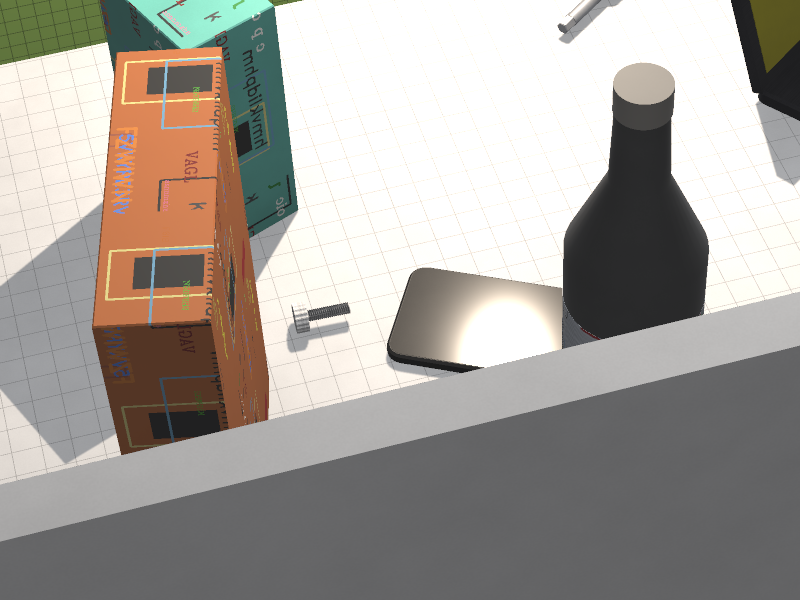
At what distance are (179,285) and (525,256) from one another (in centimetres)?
41.4

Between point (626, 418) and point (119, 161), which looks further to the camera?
point (119, 161)

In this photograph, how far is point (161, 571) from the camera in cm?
64.4

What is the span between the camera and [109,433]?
1.313m

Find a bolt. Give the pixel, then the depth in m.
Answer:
(316, 314), 1.353 m

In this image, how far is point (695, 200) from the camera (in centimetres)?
141.9

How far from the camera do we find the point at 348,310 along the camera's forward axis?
1355mm

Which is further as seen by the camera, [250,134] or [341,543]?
[250,134]

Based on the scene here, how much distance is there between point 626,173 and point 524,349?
26.7cm

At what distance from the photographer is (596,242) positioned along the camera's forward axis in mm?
1114

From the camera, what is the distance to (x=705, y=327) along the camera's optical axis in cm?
65.4

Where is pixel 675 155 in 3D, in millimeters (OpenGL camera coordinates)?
(183, 96, -1447)

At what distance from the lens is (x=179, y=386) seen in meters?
1.041

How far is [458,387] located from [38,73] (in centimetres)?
94.6

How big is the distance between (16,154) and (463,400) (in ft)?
2.925

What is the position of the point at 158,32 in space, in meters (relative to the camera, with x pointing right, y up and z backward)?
(-0.143, 0.158, -1.290)

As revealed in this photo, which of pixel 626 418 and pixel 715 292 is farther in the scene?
pixel 715 292

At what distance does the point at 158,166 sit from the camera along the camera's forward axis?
3.529ft
